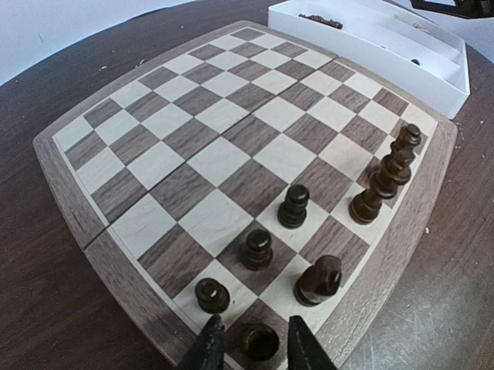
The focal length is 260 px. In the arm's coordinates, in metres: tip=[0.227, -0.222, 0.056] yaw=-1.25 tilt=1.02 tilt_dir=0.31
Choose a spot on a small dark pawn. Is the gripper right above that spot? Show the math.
Small dark pawn: at (212, 294)
Going straight down, the gripper lands at: (256, 330)
Error right in the picture ≈ -0.017 m
Error up in the picture ≈ 0.012 m
Picture right, in the arm's axes = (cos(yaw), sin(yaw)) = (cos(-1.25), sin(-1.25)) = (0.315, -0.949)
Picture up, in the arm's axes = (-sin(yaw), cos(yaw)) = (0.949, 0.315)
Move = error right × picture right + error up × picture up = -0.017 × (0.315, -0.949) + 0.012 × (0.949, 0.315) = (0.006, 0.020) m
Target = tip + move = (0.227, -0.222) + (0.006, 0.020) = (0.233, -0.202) m
Length of the move = √(0.006² + 0.020²) = 0.021 m
Lined up (within 0.02 m)? 0.021 ≥ 0.02, so no
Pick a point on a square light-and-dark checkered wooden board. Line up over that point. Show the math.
Square light-and-dark checkered wooden board: at (224, 154)
Going straight down, the gripper lands at: (256, 330)
Error right in the picture ≈ -0.020 m
Error up in the picture ≈ 0.104 m
Picture right, in the arm's axes = (cos(yaw), sin(yaw)) = (cos(-1.25), sin(-1.25)) = (0.315, -0.949)
Picture up, in the arm's axes = (-sin(yaw), cos(yaw)) = (0.949, 0.315)
Move = error right × picture right + error up × picture up = -0.020 × (0.315, -0.949) + 0.104 × (0.949, 0.315) = (0.092, 0.052) m
Target = tip + move = (0.227, -0.222) + (0.092, 0.052) = (0.319, -0.170) m
Length of the move = √(0.092² + 0.052²) = 0.106 m
Already lined up (within 0.02 m)? 0.106 ≥ 0.02, so no
